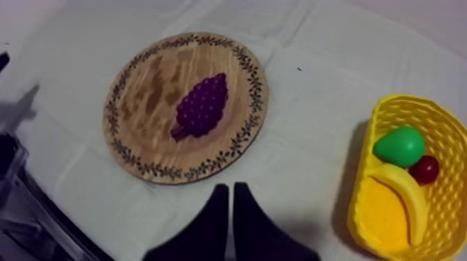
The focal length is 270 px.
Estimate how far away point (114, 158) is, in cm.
43.2
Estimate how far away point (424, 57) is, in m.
0.468
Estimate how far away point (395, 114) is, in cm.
35.0
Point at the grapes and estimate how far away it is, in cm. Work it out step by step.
Location: (202, 105)
Edges: (175, 139), (226, 82)
Span in the image = sqrt((226 - 175)^2 + (139 - 82)^2) = 76 px
Physical span ≈ 12.3 cm
Distance from the camera = focal length * physical span / span in the image = 270 * 12.3 / 76 = 43.7 cm
